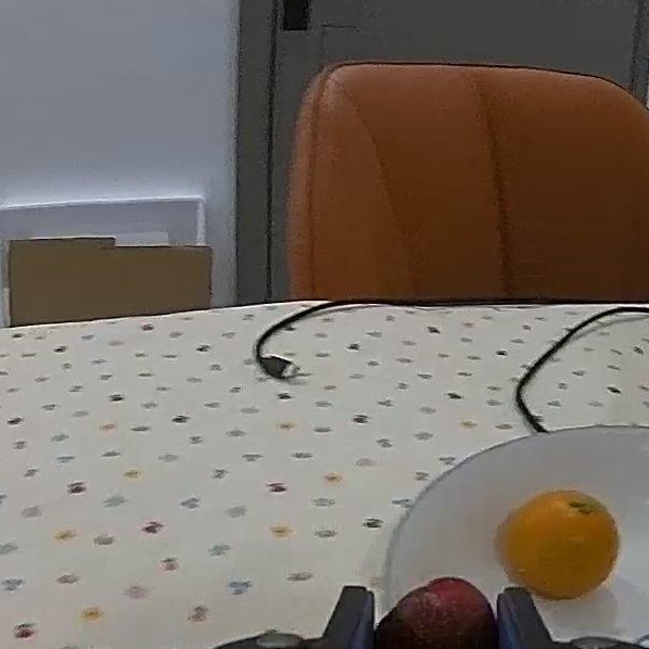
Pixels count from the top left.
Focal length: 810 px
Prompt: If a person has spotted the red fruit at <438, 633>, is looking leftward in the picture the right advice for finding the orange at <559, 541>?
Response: no

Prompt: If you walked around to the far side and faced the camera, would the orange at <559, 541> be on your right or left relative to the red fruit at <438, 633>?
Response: left

